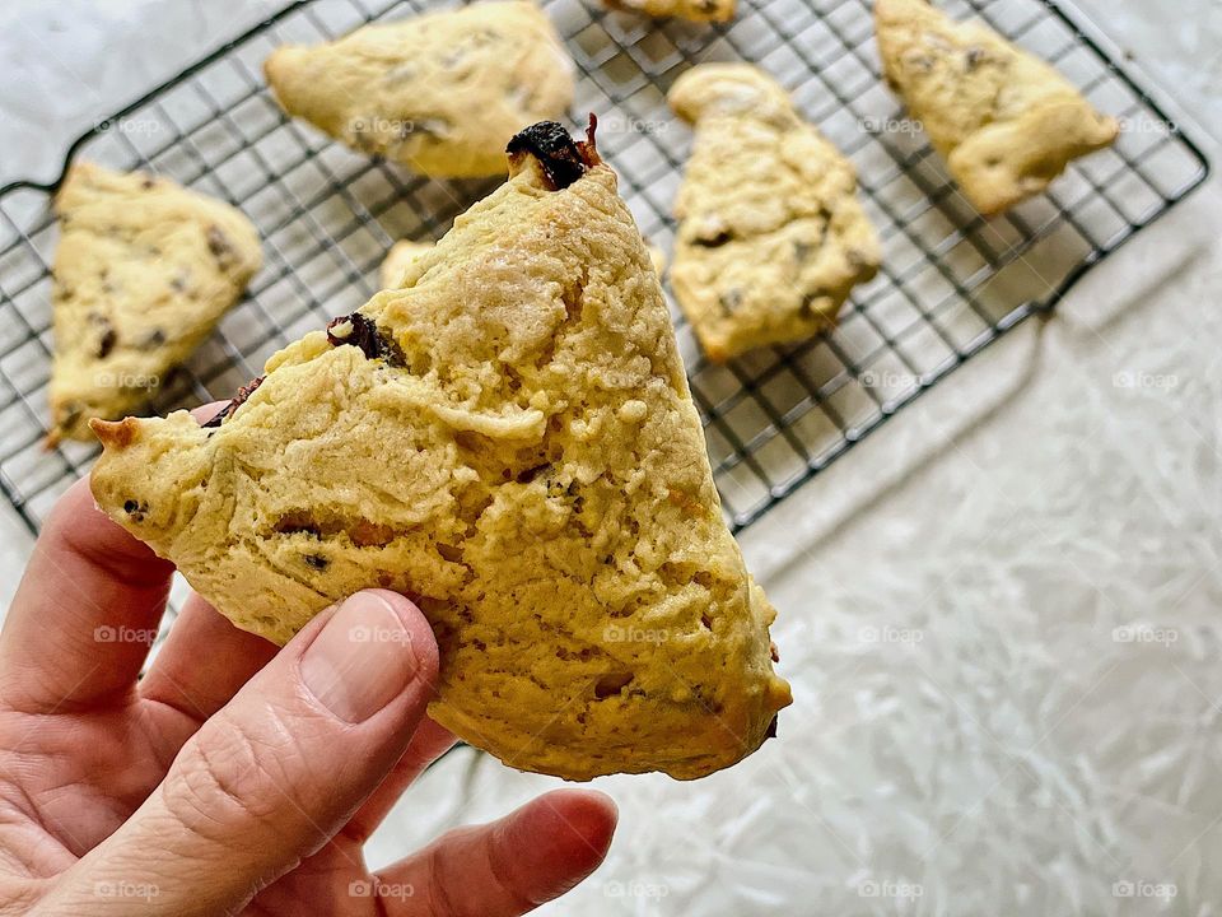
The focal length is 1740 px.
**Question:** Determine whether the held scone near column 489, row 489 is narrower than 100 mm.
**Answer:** yes

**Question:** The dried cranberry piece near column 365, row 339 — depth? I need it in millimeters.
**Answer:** 197 mm

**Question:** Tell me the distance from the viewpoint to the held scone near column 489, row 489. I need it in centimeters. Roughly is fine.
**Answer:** 20 cm

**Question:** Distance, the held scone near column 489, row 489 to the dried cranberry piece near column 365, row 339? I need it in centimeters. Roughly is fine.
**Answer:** 2 cm

